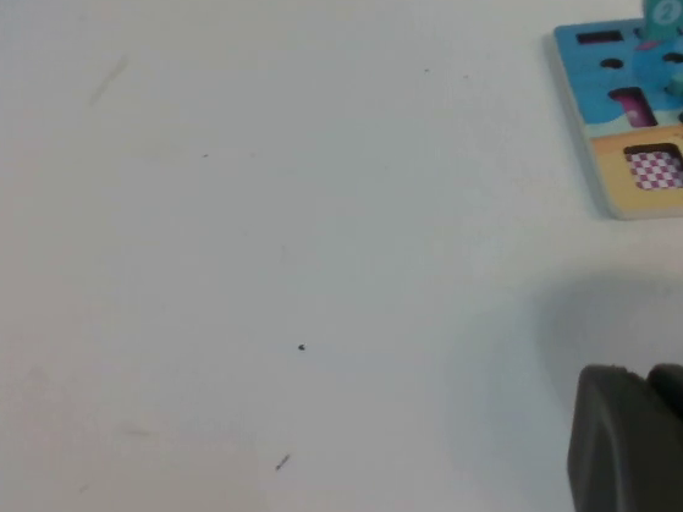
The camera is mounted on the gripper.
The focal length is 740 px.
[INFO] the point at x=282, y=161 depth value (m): 0.374
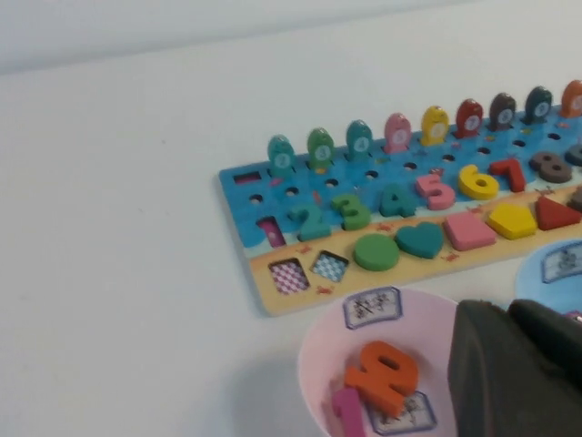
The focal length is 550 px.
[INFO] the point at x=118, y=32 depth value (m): 0.625
